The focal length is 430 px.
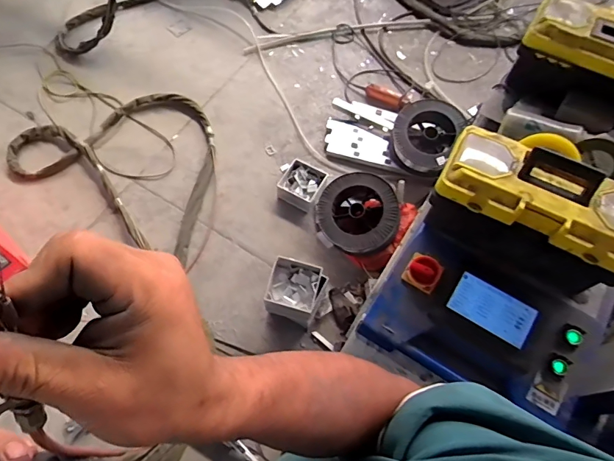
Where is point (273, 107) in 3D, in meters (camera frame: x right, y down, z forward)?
(-0.152, -0.557, 1.947)

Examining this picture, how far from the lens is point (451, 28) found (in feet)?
7.343

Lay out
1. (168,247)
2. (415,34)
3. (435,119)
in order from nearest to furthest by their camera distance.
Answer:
1. (168,247)
2. (435,119)
3. (415,34)

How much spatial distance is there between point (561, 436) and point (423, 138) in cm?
158.6

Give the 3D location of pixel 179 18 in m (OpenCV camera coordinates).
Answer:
(-0.685, -1.134, 2.260)

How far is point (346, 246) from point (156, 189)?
825mm

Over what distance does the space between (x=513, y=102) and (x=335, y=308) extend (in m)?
0.838

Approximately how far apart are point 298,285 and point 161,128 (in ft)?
3.361

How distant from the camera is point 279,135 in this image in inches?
75.01

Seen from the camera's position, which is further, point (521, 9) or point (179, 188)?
point (521, 9)

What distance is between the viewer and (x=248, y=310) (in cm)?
151.9

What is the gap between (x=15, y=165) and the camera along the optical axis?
1.759 meters

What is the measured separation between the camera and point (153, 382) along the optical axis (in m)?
0.187

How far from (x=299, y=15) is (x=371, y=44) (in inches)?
18.70

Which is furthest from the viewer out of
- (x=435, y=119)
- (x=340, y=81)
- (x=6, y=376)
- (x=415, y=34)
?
(x=415, y=34)

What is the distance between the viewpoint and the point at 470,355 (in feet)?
2.836

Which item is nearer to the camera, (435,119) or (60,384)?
(60,384)

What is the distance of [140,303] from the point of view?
18.2 centimetres

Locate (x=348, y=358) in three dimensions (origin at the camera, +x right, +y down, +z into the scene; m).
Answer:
(0.033, 0.104, 0.353)

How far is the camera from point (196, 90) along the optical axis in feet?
6.560

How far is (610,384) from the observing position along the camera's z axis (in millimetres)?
928

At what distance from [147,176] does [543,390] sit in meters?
1.559
